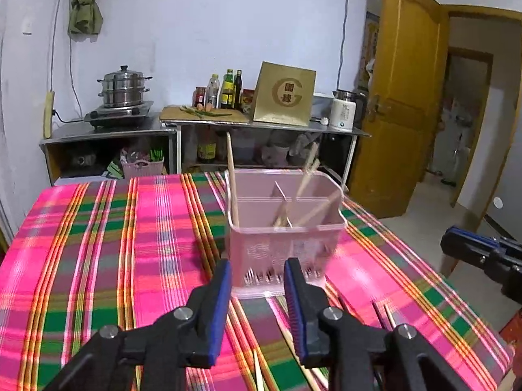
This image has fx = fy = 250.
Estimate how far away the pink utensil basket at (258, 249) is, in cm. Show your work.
Actual size ≈ 13.5 cm
Opposite edges: (226, 234), (340, 233)
Apparent size = √((340 − 226)² + (234 − 233)²) = 114 px
Depth = focal length × actual size / apparent size = 250 × 13.5 / 114 = 29.6 cm
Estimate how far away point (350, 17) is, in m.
1.364
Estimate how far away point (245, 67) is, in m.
1.425
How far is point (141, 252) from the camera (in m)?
0.351
